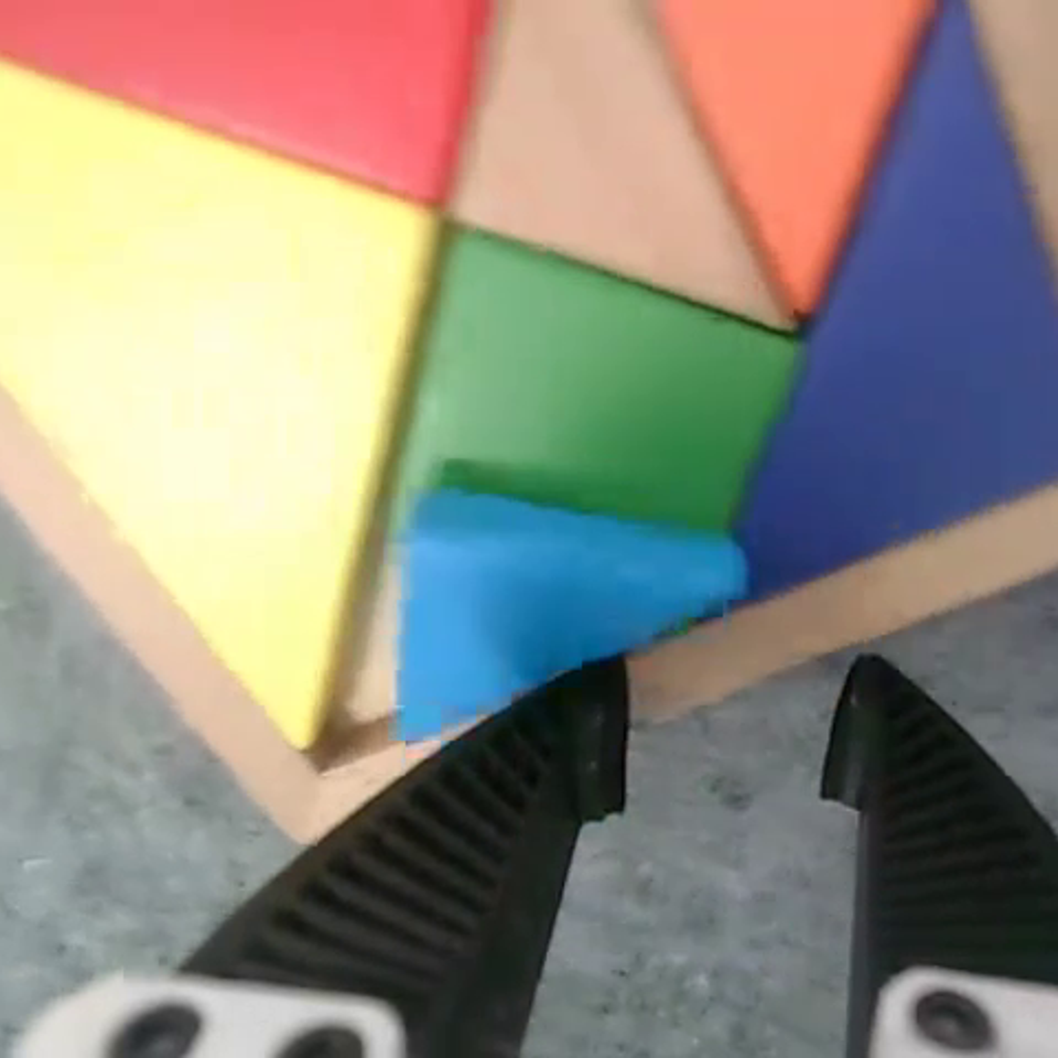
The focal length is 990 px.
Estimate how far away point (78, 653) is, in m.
0.126
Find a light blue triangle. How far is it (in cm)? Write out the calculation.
Location: (541, 605)
Edge pixels: (403, 613), (682, 625)
Size in pixels = sqrt((682 - 403)^2 + (625 - 613)^2) = 279 px
True size: about 3.2 cm
Distance from the camera = focal length * true size / size in pixels = 990 * 3.2 / 279 = 11.4 cm
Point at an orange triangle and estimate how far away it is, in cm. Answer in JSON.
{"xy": [796, 100], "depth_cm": 9.2}
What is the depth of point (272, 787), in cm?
12.9
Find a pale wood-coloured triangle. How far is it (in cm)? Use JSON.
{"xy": [578, 179], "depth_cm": 9.6}
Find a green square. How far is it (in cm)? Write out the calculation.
Location: (596, 386)
Edge pixels: (416, 374), (752, 465)
Size in pixels = sqrt((752 - 416)^2 + (465 - 374)^2) = 348 px
True size: about 3.7 cm
Distance from the camera = focal length * true size / size in pixels = 990 * 3.7 / 348 = 10.5 cm
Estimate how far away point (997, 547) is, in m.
0.110
